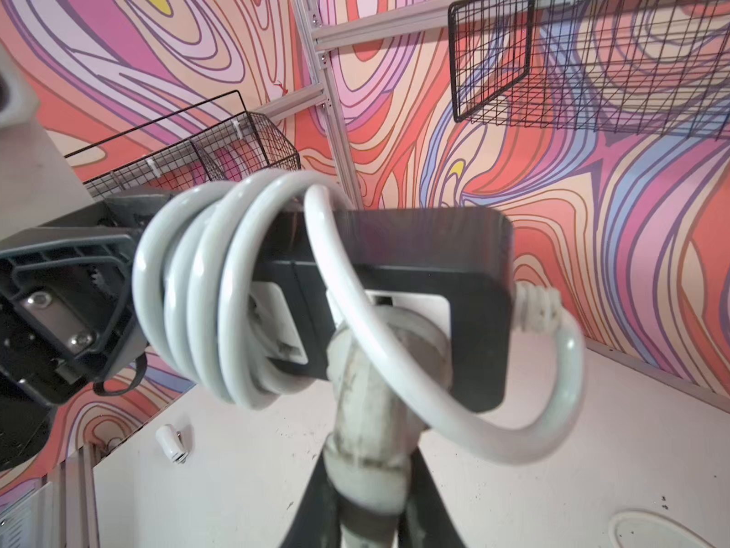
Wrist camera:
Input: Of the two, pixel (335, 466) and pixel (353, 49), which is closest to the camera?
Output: pixel (335, 466)
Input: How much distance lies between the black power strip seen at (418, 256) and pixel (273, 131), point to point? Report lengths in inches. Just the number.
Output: 23.9
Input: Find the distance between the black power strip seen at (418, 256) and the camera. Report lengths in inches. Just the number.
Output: 3.0
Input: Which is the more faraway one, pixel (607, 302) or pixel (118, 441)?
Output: pixel (118, 441)
